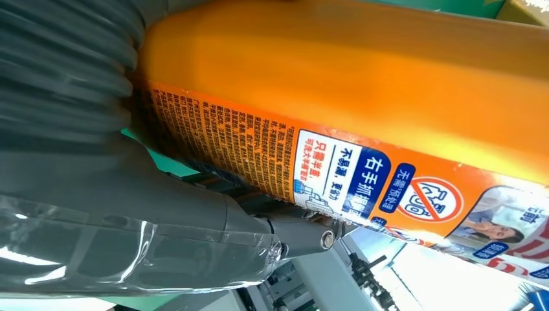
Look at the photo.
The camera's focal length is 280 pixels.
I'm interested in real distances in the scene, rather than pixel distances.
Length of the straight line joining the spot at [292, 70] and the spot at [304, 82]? around 0.5 cm
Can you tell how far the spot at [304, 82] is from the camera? around 7.6 cm
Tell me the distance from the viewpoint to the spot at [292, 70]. around 7.6 cm
